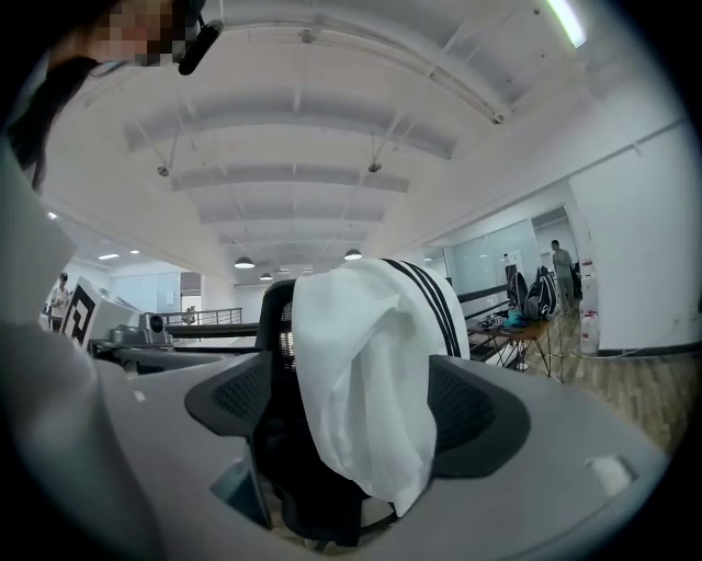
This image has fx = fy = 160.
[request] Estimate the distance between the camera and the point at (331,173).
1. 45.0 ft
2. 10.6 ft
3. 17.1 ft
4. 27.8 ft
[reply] 2
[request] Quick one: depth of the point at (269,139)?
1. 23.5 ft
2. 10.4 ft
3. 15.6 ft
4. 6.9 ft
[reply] 4
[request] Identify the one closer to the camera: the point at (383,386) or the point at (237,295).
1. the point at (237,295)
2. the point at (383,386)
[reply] 2
